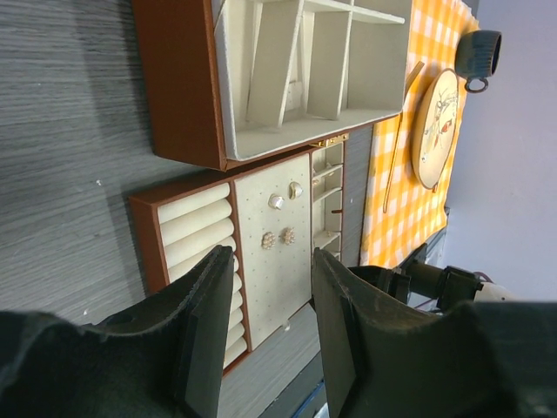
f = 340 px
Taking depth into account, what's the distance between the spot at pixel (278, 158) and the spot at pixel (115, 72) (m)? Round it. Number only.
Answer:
0.12
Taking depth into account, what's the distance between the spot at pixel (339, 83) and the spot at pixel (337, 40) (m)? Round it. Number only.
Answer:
0.03
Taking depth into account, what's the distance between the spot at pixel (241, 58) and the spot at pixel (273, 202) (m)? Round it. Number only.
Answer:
0.10
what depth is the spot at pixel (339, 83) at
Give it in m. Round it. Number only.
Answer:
0.26
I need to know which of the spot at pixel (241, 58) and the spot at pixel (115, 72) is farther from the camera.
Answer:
spot at pixel (241, 58)
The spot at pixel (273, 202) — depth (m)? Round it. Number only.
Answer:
0.26
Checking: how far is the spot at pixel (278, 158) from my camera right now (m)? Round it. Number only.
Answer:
0.26
